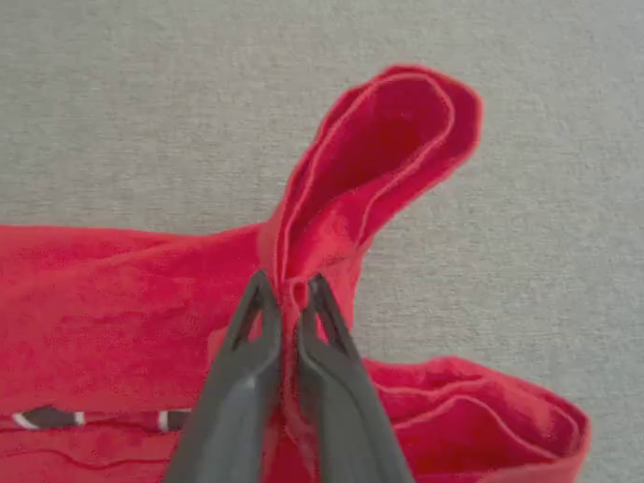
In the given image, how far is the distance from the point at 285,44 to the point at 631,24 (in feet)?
0.73

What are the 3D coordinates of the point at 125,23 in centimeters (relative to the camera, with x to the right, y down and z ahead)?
(-10.7, -12.0, 24.3)

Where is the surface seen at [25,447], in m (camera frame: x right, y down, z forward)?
(-0.107, 0.076, 0.158)

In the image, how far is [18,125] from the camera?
20.9cm

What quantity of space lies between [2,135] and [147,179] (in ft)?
0.25

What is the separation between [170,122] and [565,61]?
0.742ft

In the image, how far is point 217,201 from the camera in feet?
0.69

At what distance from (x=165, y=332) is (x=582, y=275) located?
18.9 cm

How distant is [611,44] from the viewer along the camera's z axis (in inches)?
11.67

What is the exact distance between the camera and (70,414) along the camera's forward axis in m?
0.16

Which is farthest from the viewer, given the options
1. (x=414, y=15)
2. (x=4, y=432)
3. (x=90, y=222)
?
(x=414, y=15)

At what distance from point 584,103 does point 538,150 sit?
49 mm

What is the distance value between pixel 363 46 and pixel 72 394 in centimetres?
22.3

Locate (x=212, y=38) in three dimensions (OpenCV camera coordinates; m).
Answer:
(-0.059, -0.110, 0.247)

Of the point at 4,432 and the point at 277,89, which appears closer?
the point at 4,432

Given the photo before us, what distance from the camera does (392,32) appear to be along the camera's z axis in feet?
0.88

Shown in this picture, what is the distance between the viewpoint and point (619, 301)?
228mm

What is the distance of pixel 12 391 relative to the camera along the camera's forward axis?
161 mm

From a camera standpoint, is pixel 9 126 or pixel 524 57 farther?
pixel 524 57

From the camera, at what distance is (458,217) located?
8.98 inches

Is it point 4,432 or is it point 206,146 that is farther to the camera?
point 206,146

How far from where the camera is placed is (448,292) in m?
0.21

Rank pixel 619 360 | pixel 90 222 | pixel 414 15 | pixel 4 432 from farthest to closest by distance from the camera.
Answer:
pixel 414 15
pixel 619 360
pixel 90 222
pixel 4 432
